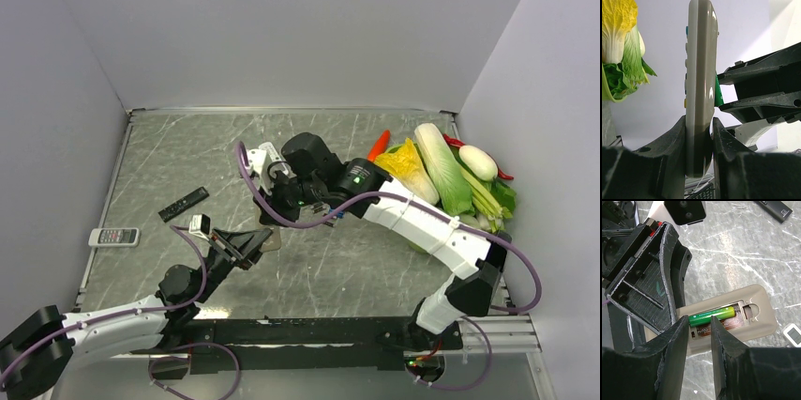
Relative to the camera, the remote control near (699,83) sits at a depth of 0.109 m.
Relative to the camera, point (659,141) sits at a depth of 0.088 m.
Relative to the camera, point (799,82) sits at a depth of 0.174 m.
